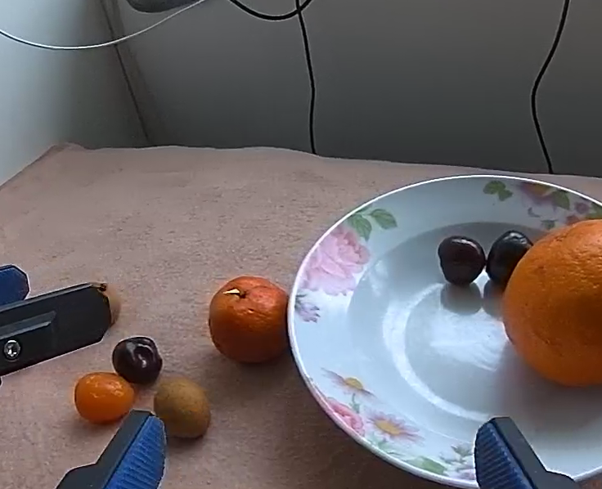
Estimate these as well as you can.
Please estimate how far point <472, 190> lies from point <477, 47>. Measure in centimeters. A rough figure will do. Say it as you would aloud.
Twenty-one centimetres.
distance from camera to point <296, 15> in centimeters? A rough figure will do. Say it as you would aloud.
Forty-six centimetres.
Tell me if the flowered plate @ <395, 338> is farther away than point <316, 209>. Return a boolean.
False
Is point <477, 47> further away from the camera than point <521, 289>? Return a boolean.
True
